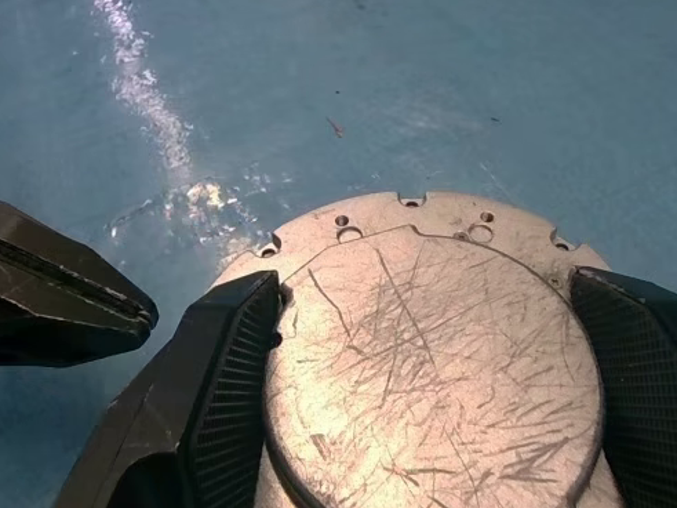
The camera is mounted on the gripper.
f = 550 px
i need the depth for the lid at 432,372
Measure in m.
Roughly 0.089 metres.
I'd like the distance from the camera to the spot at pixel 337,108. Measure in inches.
8.5 inches.
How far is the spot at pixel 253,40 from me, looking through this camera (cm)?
It's about 24.9 centimetres away.
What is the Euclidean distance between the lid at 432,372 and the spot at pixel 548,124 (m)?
roughly 0.151 metres
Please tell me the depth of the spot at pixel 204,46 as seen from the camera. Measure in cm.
Approximately 24.7 centimetres.
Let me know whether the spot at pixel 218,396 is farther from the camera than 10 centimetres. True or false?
False
